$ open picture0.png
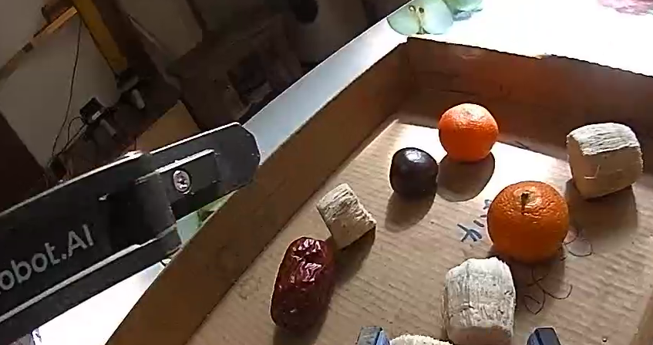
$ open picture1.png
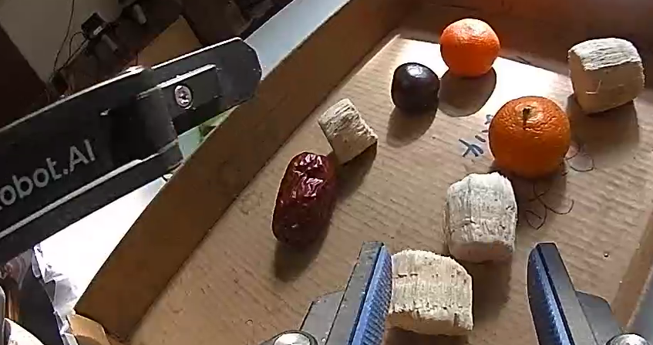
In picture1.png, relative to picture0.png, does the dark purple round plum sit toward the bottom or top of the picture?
Top.
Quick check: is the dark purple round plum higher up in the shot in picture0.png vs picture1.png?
No.
